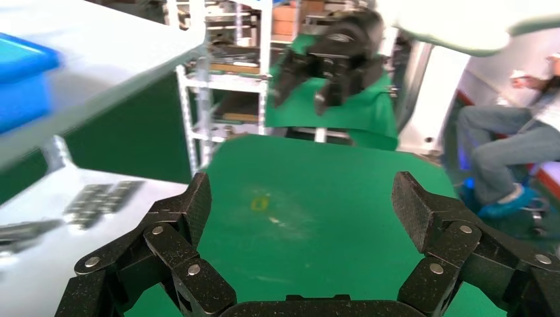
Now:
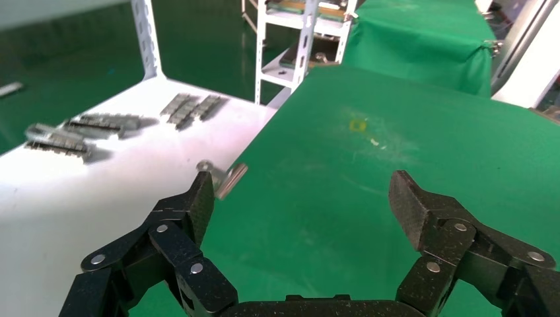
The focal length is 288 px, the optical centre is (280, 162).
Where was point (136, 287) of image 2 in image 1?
on the gripper
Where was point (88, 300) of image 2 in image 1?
on the gripper
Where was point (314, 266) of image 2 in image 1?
out of view
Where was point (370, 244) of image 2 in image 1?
out of view
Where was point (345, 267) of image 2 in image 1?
out of view
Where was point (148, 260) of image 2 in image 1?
on the gripper
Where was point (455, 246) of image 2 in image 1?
on the gripper
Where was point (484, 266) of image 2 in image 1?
on the gripper
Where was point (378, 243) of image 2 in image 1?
out of view
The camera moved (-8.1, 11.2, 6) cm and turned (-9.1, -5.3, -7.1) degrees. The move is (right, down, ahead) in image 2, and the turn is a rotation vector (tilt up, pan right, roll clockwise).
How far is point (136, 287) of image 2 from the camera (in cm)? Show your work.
Match in image 1: it moves with the camera, so can't triangulate
Estimated depth ≈ 10.3 cm
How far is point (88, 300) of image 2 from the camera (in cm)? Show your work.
Match in image 1: it moves with the camera, so can't triangulate
Estimated depth ≈ 8.0 cm
